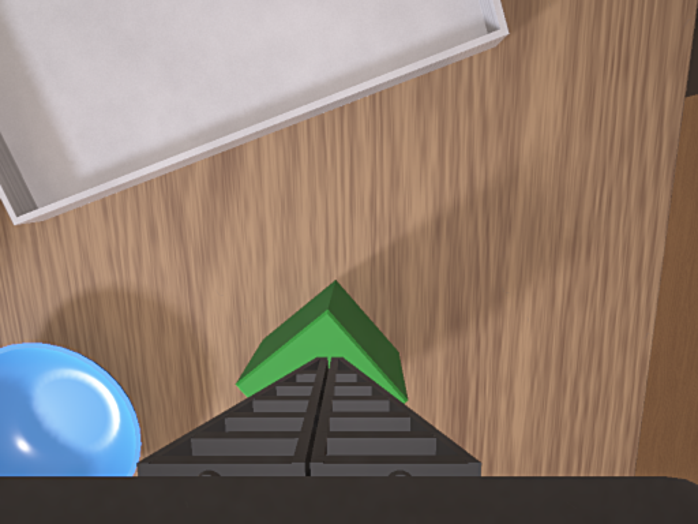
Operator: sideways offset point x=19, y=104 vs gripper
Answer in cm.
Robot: left by 17.8
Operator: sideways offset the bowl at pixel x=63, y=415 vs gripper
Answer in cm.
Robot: left by 17.9
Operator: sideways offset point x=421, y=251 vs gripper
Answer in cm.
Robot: right by 4.7
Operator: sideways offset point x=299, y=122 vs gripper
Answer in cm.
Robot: left by 2.3
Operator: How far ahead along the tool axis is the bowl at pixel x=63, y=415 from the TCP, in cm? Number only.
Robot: 10.8
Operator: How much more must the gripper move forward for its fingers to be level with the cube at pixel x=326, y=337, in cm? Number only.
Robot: 5.0
